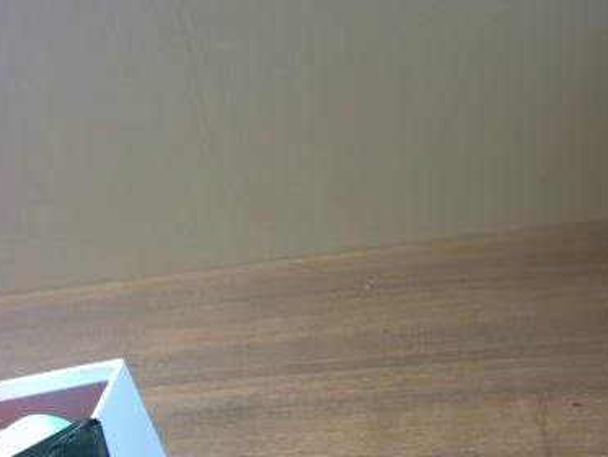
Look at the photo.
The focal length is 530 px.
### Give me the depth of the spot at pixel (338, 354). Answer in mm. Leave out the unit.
449

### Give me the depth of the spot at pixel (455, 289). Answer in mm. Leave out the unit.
503

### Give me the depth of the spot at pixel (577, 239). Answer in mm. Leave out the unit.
544

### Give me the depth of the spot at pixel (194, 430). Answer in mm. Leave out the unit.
400

